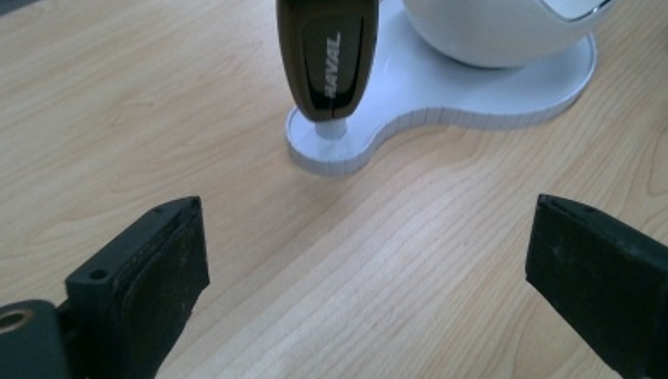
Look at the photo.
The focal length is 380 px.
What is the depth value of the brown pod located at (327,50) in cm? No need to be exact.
17 centimeters.
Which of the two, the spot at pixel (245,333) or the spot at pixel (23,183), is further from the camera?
The spot at pixel (23,183).
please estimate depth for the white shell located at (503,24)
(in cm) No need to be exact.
20 centimeters.
